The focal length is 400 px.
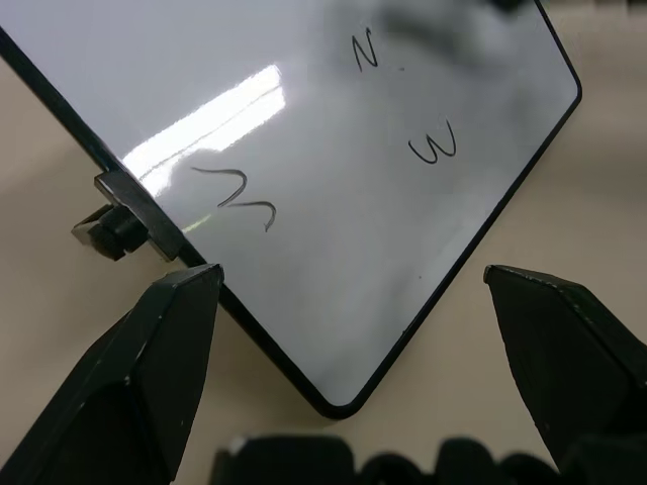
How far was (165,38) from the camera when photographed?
136mm

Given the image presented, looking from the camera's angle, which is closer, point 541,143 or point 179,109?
point 179,109

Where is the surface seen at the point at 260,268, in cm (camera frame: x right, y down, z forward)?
(-2.2, 0.8, 14.2)

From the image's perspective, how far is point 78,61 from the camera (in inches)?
4.79

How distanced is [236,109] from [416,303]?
109 mm

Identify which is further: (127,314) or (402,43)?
(402,43)

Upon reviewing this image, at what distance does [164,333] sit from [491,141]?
20.4 centimetres

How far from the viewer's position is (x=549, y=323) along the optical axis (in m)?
0.077

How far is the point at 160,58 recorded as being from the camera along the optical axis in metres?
0.135

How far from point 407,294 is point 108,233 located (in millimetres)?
119

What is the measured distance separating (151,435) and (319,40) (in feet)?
0.520

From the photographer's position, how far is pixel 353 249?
0.536 ft

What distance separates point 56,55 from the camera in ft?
0.389

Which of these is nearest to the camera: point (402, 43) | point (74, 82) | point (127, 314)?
point (127, 314)

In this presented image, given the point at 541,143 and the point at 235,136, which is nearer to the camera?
the point at 235,136

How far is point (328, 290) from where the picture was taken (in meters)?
0.154

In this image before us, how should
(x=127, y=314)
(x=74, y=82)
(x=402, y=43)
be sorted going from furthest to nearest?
(x=402, y=43) > (x=74, y=82) > (x=127, y=314)

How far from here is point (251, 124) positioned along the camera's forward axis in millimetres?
149

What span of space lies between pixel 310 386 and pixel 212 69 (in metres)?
0.121

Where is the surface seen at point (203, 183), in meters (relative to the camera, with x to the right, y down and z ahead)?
(-0.041, -0.021, 0.137)

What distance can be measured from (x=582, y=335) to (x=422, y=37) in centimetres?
17.5

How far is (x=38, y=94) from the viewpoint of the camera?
116 mm

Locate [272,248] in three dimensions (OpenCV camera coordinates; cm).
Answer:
(-1.8, 0.1, 14.5)
